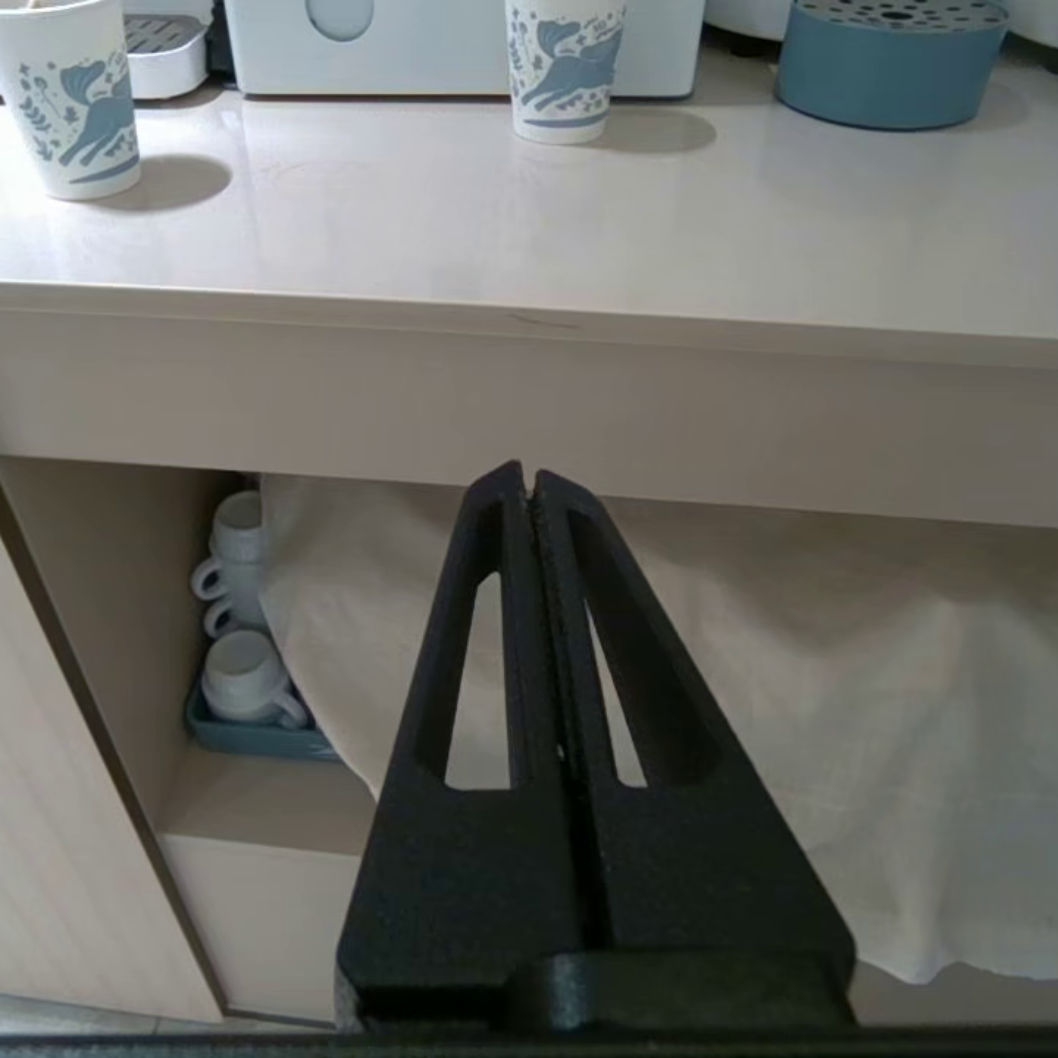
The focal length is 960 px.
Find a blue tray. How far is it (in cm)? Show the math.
Pixel: (246, 739)
Opposite edges: (185, 710), (323, 760)
Apparent span = √((323 − 185)² + (760 − 710)²) = 147 px
Real span ≈ 12.4 cm
Distance = focal length × real span / apparent span = 960 × 12.4 / 147 = 81.0 cm
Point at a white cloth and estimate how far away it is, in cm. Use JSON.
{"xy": [957, 670], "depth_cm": 65.2}
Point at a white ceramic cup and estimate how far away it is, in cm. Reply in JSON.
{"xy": [63, 137], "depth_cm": 46.2}
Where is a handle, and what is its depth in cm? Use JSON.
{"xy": [206, 582], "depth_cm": 81.0}
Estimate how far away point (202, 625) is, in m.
0.833
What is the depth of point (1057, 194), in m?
0.478
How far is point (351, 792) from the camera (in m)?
0.787
